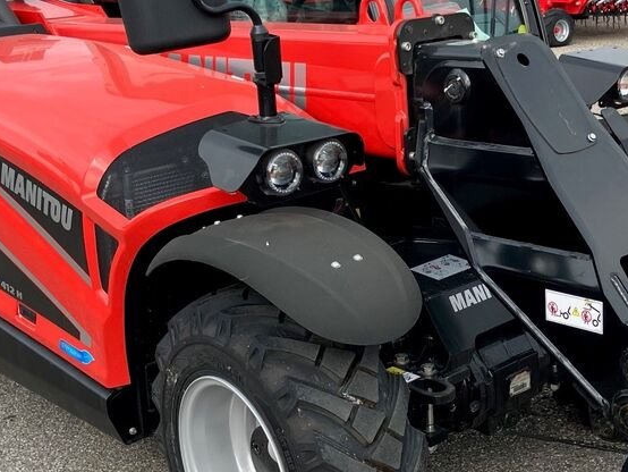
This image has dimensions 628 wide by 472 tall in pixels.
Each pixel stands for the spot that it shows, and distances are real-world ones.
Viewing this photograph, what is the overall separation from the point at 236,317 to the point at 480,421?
0.69m

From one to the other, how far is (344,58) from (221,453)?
1120 millimetres

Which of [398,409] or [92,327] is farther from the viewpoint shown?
[92,327]

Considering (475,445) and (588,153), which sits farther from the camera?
(475,445)

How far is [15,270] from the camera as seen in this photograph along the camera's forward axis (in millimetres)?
3437

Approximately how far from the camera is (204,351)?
2684 millimetres

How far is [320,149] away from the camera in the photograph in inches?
107

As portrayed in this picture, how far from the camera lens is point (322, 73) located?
310cm

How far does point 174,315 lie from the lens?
9.59 feet

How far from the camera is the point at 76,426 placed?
396 centimetres

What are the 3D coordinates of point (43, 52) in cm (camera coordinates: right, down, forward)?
(-89, -61, 380)

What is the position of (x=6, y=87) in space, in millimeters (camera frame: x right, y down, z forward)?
(-940, -452, 3509)

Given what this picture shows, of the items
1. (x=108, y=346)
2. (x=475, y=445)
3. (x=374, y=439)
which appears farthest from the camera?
(x=475, y=445)

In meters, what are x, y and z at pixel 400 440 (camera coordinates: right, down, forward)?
(0.20, 0.47, 2.49)

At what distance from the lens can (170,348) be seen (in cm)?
280

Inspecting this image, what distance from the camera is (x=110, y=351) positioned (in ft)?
9.96

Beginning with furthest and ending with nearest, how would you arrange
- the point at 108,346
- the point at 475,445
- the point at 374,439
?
the point at 475,445, the point at 108,346, the point at 374,439

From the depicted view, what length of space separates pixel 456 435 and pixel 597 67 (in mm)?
1315

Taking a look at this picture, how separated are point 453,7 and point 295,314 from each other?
4.11 ft

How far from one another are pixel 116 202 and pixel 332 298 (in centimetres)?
76

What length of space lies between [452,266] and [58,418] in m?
1.79

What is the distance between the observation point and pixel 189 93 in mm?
3224
